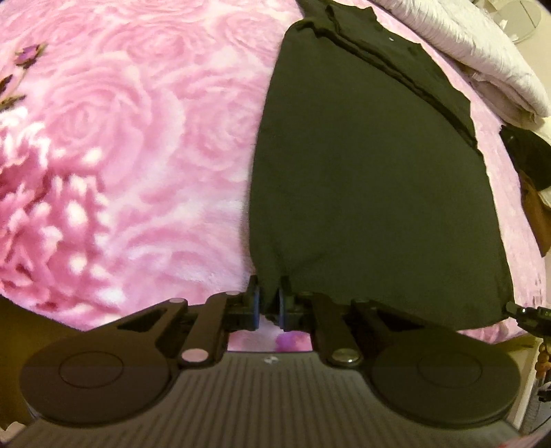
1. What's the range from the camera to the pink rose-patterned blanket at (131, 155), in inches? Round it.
About 6 in
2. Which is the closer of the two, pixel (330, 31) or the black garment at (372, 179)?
The black garment at (372, 179)
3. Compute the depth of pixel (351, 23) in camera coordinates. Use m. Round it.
About 0.31 m
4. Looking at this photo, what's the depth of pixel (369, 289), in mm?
About 186 mm
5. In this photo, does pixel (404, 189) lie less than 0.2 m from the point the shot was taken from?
No
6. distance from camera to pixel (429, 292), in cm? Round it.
About 20 cm
